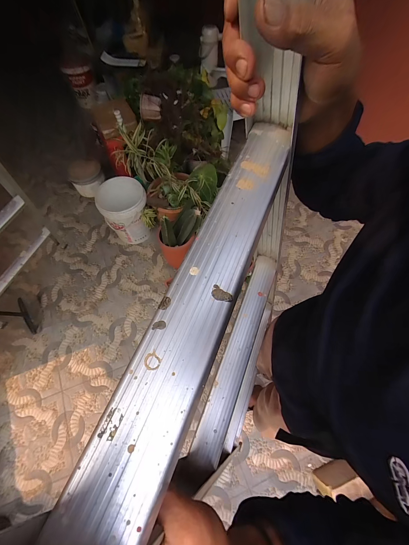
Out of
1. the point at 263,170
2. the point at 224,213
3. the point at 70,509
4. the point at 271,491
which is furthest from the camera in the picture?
the point at 271,491

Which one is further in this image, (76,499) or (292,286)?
(292,286)

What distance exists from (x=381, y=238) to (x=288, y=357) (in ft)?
1.112

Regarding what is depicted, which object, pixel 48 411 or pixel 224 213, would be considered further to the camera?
pixel 48 411

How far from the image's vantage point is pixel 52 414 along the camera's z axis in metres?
1.261

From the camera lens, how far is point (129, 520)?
119mm

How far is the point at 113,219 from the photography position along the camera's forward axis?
57.07 inches

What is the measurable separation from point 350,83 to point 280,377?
0.571 meters

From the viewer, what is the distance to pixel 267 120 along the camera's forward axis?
0.259m

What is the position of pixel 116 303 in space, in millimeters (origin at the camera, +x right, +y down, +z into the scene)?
(-571, 203, 1505)

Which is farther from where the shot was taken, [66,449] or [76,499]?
[66,449]

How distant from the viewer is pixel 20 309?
138.1 cm

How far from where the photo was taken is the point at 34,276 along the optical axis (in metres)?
1.643

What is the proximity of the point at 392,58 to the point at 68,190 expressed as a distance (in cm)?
224.4

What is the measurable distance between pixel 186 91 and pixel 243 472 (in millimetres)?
2321

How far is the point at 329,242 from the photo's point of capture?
1.714m

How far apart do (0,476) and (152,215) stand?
62.58 inches

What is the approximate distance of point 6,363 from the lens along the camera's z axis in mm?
1346

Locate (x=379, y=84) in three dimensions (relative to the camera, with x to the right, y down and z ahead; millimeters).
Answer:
(214, -229, 281)

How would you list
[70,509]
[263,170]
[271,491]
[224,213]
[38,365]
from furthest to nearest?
[38,365]
[271,491]
[263,170]
[224,213]
[70,509]

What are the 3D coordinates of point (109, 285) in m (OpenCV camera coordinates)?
(-0.644, 0.086, 1.565)

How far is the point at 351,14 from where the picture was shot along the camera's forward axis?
0.162 m

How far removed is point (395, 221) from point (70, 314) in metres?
1.644
